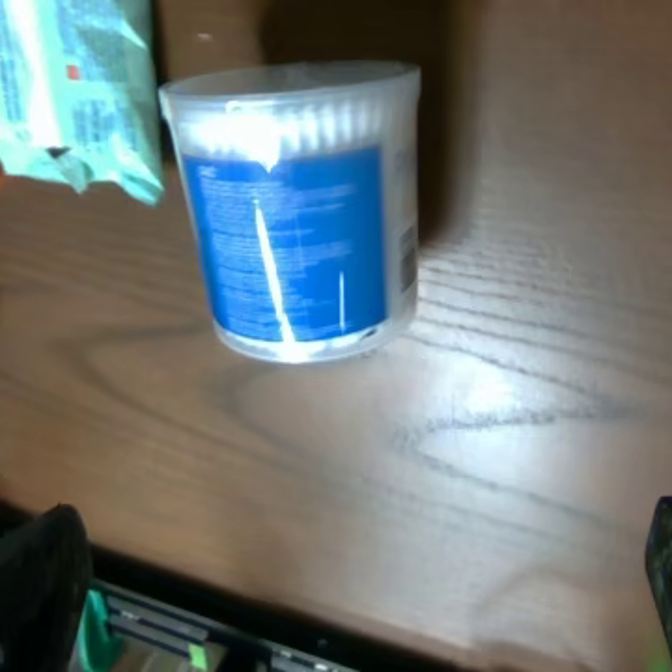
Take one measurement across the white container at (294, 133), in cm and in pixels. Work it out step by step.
Physical size ≈ 6.4 cm
Edges: (191, 211), (415, 211)
Size in the image = 415 − 191 = 224 px
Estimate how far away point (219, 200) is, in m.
0.163
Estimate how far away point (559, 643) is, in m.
0.316
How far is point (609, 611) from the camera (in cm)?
29.5
